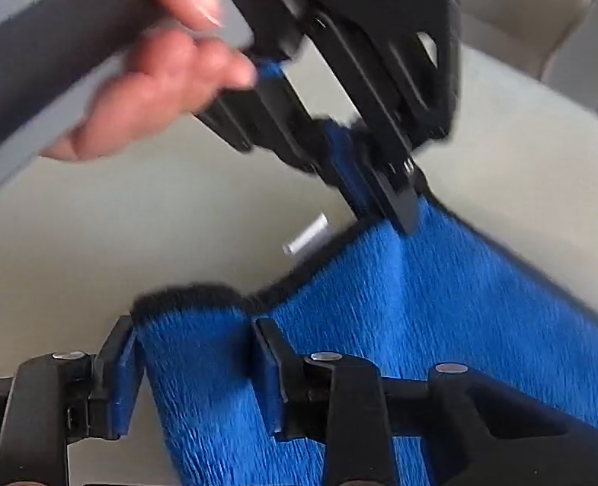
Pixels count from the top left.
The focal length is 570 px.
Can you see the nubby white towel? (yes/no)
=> no
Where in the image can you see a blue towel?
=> column 460, row 306
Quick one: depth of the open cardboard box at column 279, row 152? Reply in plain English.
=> I can't find the open cardboard box in this picture.
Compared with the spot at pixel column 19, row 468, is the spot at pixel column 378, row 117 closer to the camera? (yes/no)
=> no
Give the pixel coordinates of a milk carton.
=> No milk carton in view, so I can't say.
